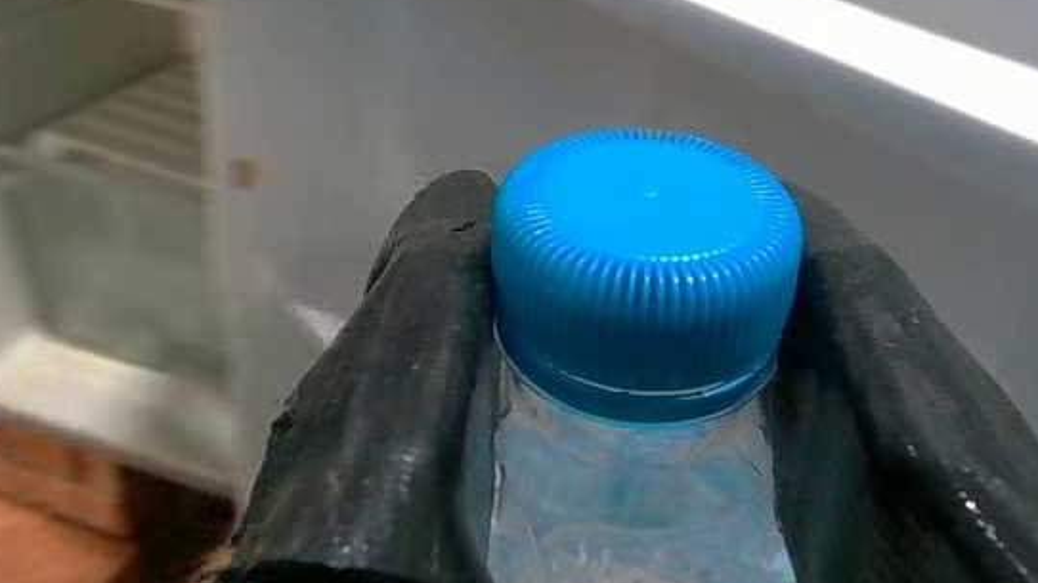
teleop here, will the blue cap fit between the pads at 0.06 meters open? Return JSON. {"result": true}
distance from camera to the blue cap, in m? Return JSON. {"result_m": 0.067}
